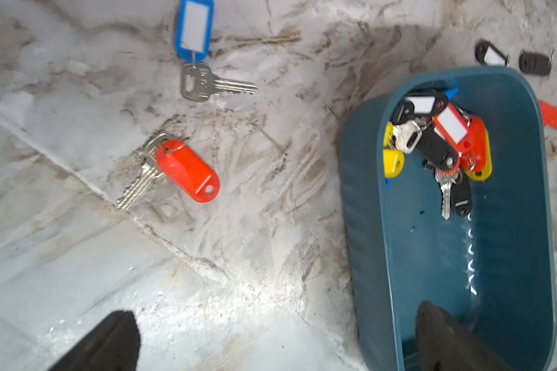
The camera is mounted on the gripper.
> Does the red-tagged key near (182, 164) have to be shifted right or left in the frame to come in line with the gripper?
right
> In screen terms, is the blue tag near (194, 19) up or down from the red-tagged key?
up
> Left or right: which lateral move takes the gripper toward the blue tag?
left
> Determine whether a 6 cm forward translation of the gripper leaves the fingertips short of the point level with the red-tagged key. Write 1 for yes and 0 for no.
1
